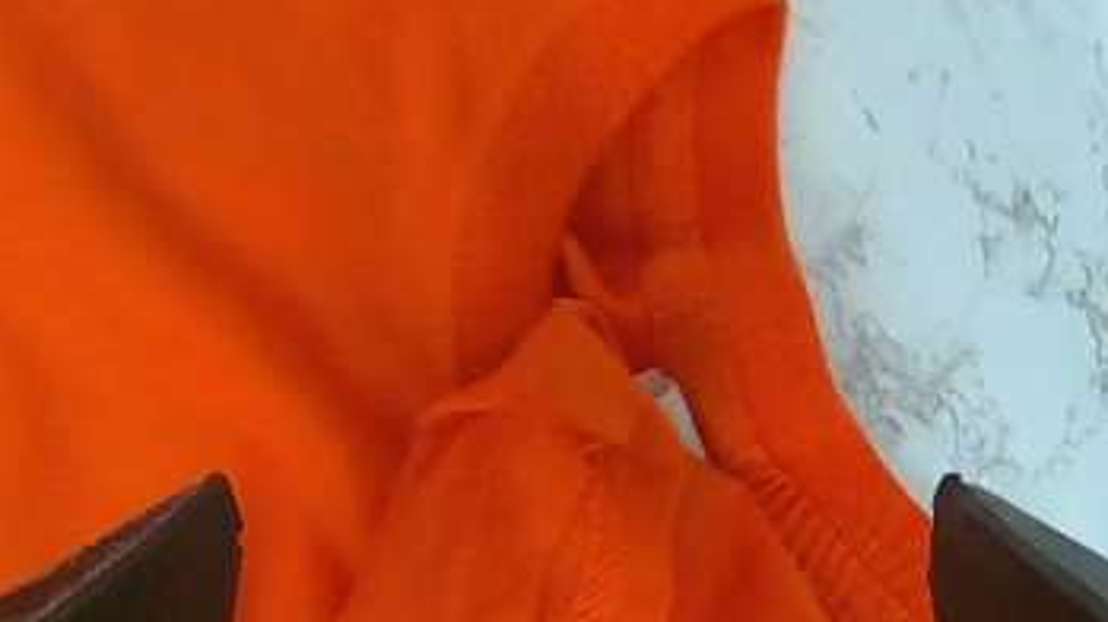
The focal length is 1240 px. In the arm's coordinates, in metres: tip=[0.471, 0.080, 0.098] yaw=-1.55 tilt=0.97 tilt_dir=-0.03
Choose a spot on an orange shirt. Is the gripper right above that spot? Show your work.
Orange shirt: at (147, 71)
Where the gripper would land: (559, 503)
Offset right in the picture ≈ -0.075 m
Offset up in the picture ≈ 0.081 m
Picture right, in the arm's axes = (cos(yaw), sin(yaw)) = (cos(-1.55), sin(-1.55)) = (0.021, -1.000)
Picture up, in the arm's axes = (-sin(yaw), cos(yaw)) = (1.000, 0.021)
Move = offset right × picture right + offset up × picture up = -0.075 × (0.021, -1.000) + 0.081 × (1.000, 0.021) = (0.079, 0.077) m
Goal = tip + move = (0.471, 0.080) + (0.079, 0.077) = (0.550, 0.157) m
Distance to move = √(0.079² + 0.077²) = 0.110 m
Lined up (within 0.02 m)? 0.110 ≥ 0.02, so no
